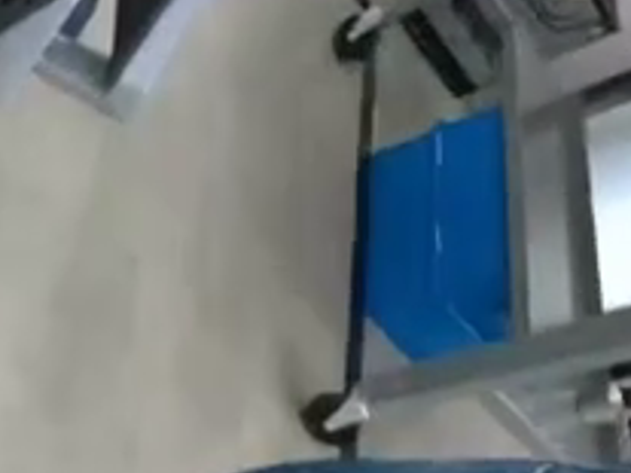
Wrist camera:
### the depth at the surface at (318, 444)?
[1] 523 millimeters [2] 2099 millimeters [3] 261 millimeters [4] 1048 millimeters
[2]

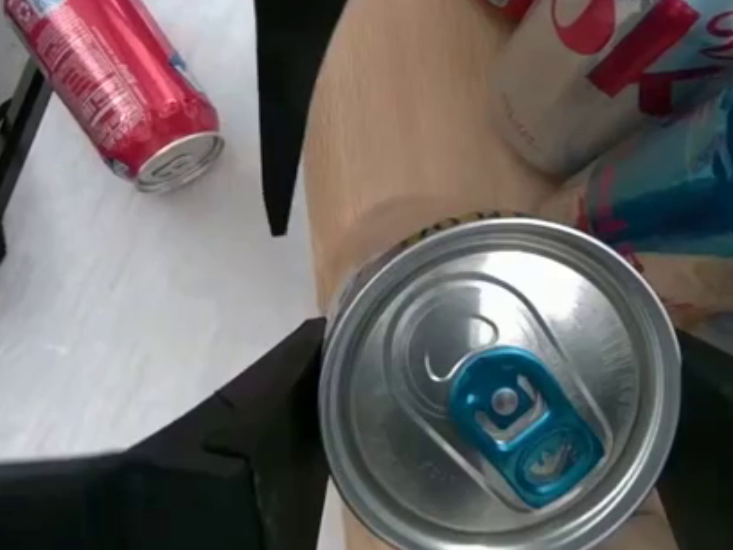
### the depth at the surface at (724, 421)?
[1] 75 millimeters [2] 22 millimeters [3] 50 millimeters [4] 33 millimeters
[1]

